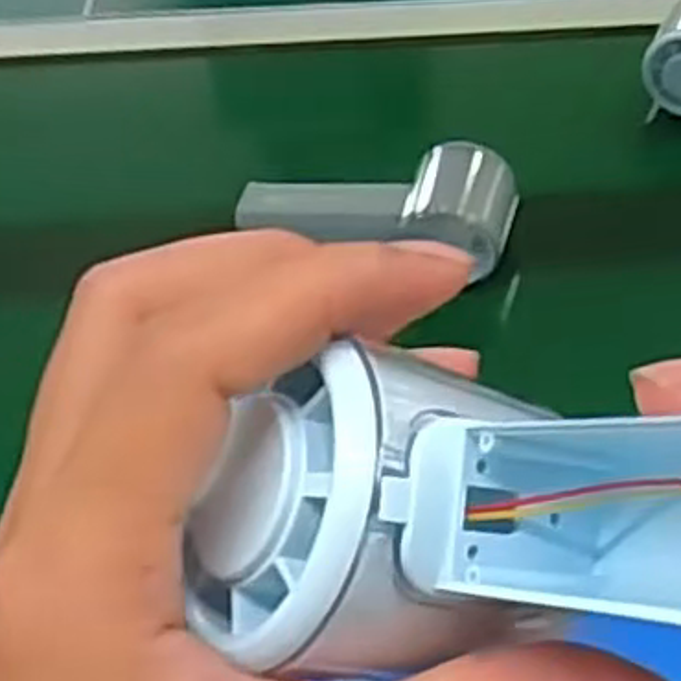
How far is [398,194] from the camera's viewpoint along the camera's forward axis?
66.5 centimetres

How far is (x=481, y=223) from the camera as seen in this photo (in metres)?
0.642

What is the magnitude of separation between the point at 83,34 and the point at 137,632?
2.482ft

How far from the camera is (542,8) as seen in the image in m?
0.828

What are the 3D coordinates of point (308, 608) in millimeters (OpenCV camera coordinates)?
(-5, 40, 178)

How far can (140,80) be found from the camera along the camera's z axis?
38.24 inches

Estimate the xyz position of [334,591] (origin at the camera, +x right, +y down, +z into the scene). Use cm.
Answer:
(-0.1, 3.7, 17.6)

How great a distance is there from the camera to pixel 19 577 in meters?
0.179

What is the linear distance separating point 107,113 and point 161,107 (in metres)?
0.042

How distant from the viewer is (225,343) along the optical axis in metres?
0.178

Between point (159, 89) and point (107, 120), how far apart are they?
2.08 inches

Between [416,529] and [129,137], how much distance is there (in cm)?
86.8

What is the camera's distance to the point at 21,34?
87.2 cm

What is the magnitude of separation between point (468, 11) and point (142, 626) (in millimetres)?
733

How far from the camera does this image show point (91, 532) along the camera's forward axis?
0.578 ft

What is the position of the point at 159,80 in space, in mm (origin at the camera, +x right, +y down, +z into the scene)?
(-137, -199, 970)
